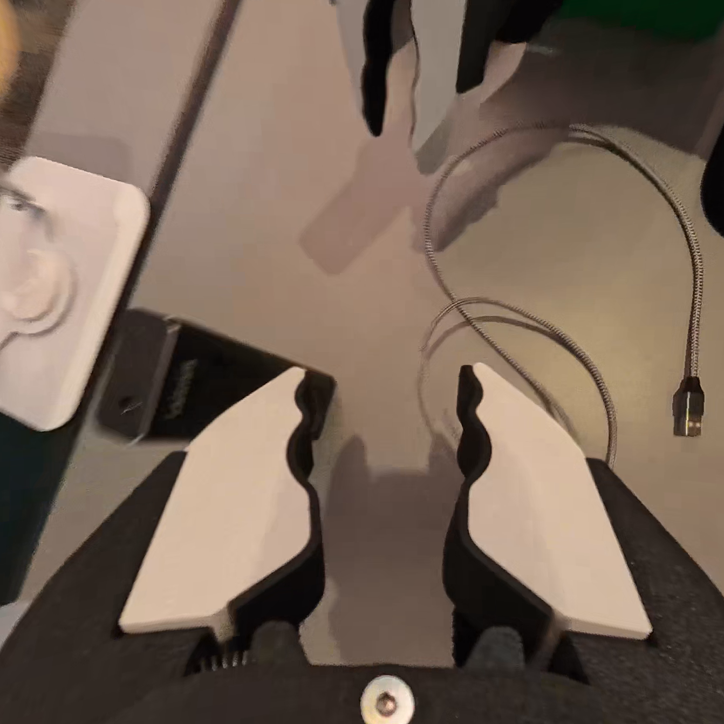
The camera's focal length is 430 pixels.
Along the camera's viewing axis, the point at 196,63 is 41.0 centimeters out.
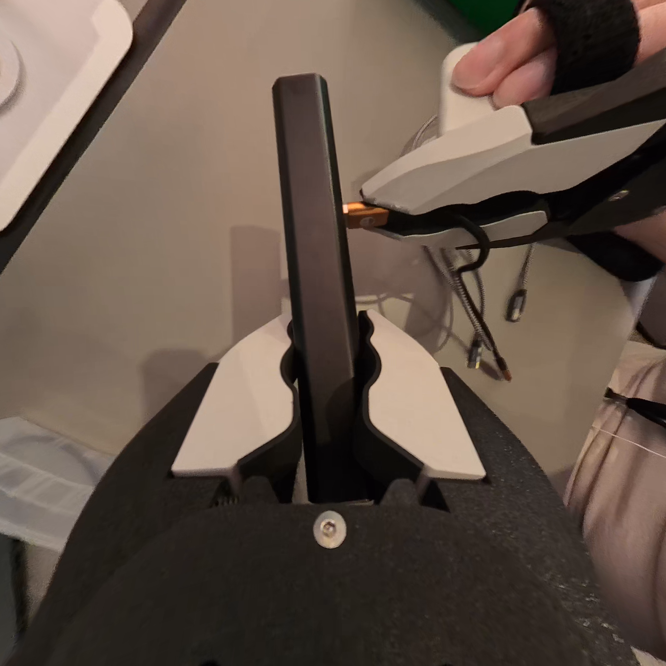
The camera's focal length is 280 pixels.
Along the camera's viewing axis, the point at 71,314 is 22.5 centimeters out.
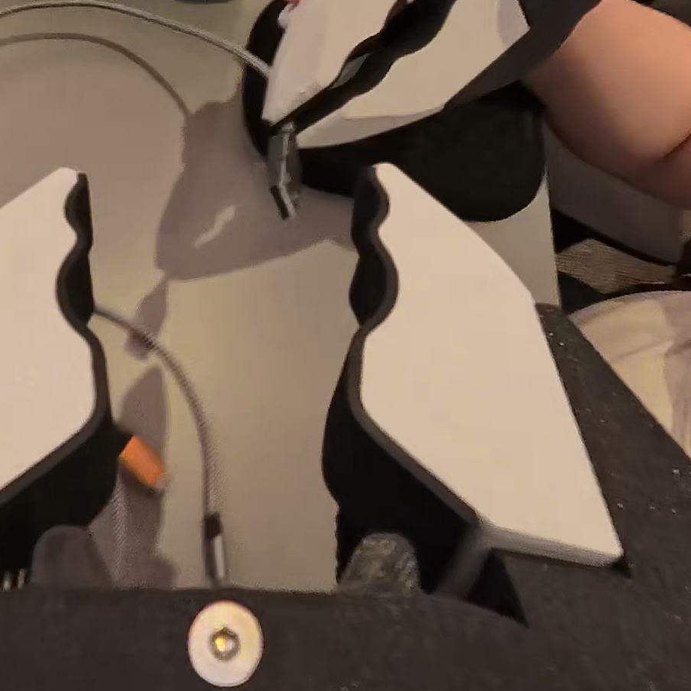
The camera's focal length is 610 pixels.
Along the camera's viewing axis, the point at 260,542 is 28.7 centimeters out.
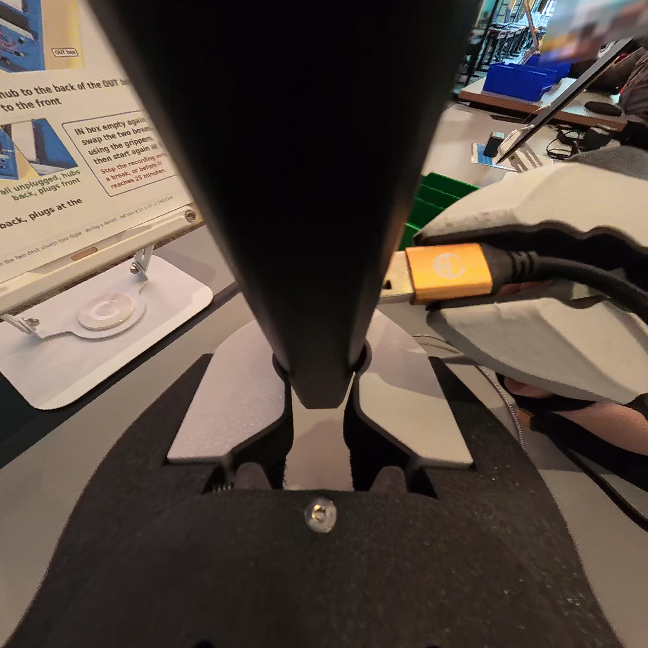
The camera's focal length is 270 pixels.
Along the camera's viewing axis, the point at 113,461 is 6.1 centimeters out.
